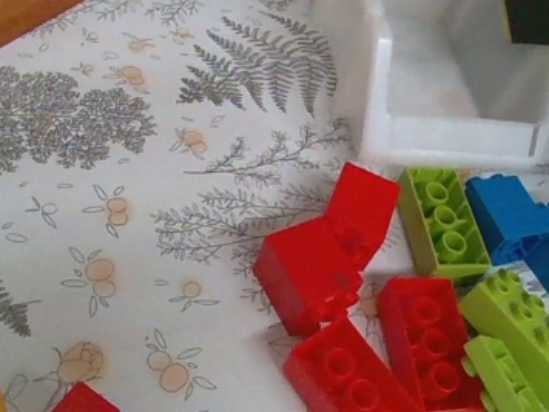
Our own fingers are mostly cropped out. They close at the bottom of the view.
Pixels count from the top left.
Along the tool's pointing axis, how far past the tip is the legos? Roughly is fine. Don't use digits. Twelve centimetres.
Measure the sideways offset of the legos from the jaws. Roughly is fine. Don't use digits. Right: three centimetres.
